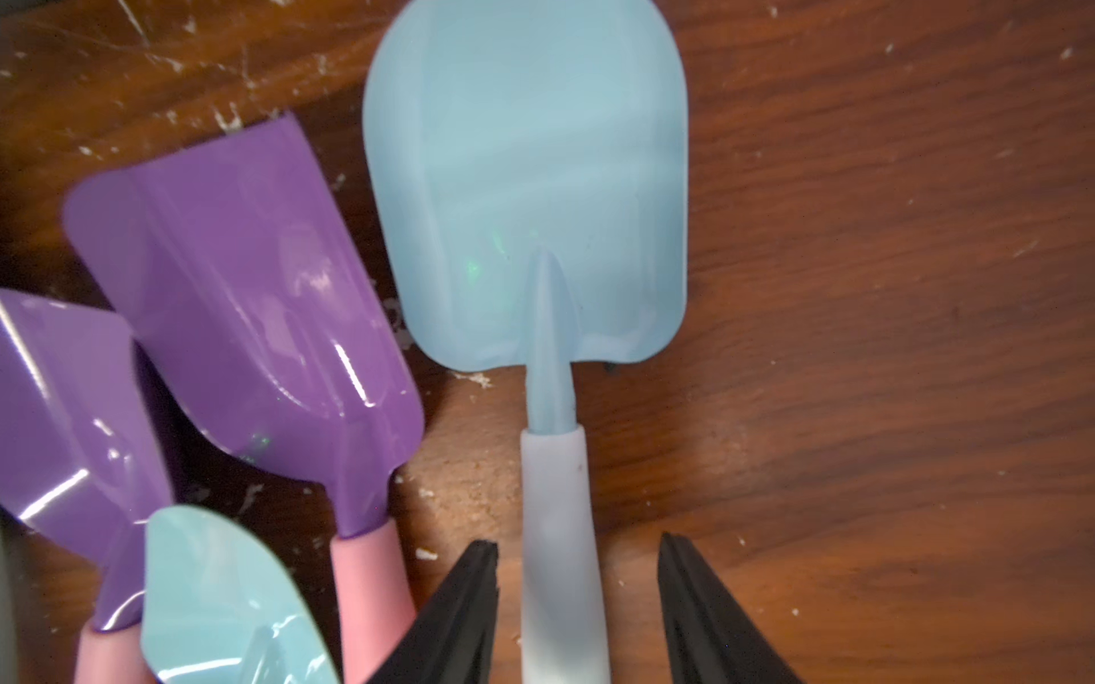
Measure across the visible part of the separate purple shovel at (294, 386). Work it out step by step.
Actual size ≈ 5.6 cm
Endpoints: (210, 439), (389, 327)
Size in pixels = √((389 - 210)² + (439 - 327)²) = 211 px
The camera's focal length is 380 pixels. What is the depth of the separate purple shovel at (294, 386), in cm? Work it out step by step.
Depth = focal length × actual size / size in pixels = 380 × 5.6 / 211 = 10.1 cm
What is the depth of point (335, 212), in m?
0.094
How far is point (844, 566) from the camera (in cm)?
11.3
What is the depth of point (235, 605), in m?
0.112
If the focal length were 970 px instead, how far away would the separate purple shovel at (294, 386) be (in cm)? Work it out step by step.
Depth = focal length × actual size / size in pixels = 970 × 5.6 / 211 = 25.7 cm
